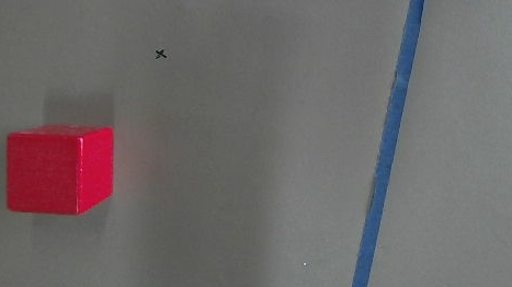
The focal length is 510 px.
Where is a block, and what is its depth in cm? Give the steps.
Position in the image: (60, 164)
Opposite edges: (7, 169), (112, 169)
Apparent size = 112 − 7 = 105 px
Physical size ≈ 6.6 cm
Depth = focal length × physical size ÷ apparent size = 510 × 6.6 ÷ 105 = 32.1 cm
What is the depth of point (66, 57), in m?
0.360
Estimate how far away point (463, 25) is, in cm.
33.7
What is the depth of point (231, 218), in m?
0.355
